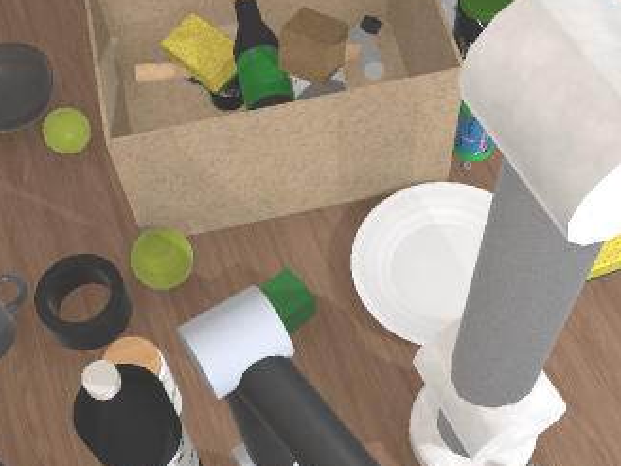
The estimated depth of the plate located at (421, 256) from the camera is 1.165 m.
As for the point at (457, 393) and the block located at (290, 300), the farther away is the block located at (290, 300).
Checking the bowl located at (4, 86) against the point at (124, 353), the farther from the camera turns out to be the bowl located at (4, 86).
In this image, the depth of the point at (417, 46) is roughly 1.219 m.
